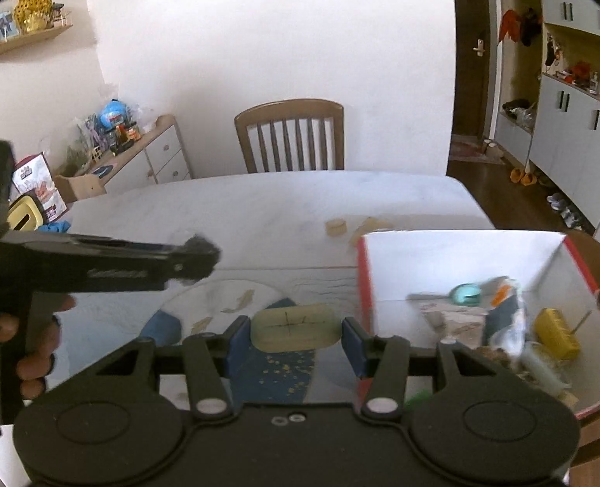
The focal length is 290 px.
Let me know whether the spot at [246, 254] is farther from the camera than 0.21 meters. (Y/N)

Y

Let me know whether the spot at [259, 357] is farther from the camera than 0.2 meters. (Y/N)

Y

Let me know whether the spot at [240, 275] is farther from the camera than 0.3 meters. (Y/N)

Y

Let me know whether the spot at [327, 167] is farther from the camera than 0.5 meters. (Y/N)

Y

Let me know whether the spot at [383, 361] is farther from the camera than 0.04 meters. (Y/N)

Y

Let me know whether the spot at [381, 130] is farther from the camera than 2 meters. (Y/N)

N

